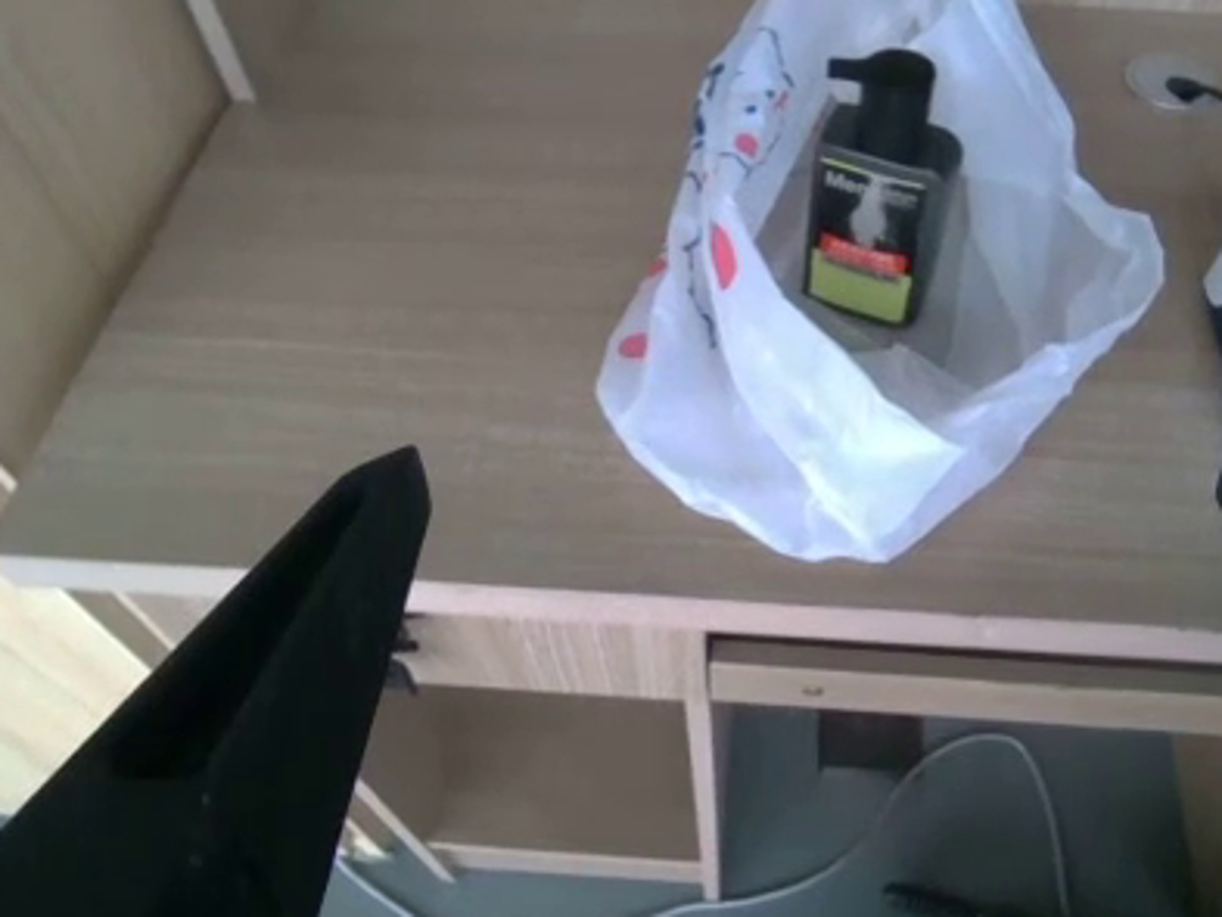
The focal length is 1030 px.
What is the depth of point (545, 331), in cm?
51.9
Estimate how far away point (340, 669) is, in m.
0.102
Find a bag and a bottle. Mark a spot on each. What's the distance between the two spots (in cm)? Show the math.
Bag: pixel (825, 427), depth ≈ 39.3 cm
Bottle: pixel (887, 153), depth ≈ 44.3 cm
Offset across the image ≈ 12.7 cm
Depth offset = 44.3 − 39.3 = 5.0 cm
Total distance = √(offset across the image² + depth offset²) = √(12.7² + 5.0²) = 13.6 cm
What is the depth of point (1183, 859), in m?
1.064
